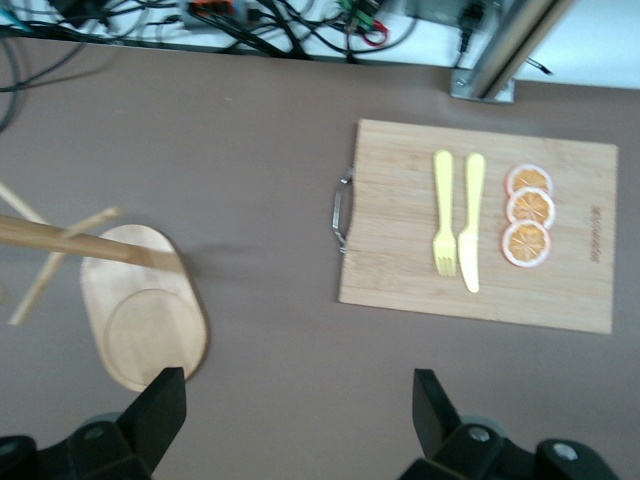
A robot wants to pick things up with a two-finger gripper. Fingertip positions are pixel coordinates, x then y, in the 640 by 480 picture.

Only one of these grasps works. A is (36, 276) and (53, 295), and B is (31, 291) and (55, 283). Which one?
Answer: A

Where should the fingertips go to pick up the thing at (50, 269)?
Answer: [[36, 278], [51, 296]]

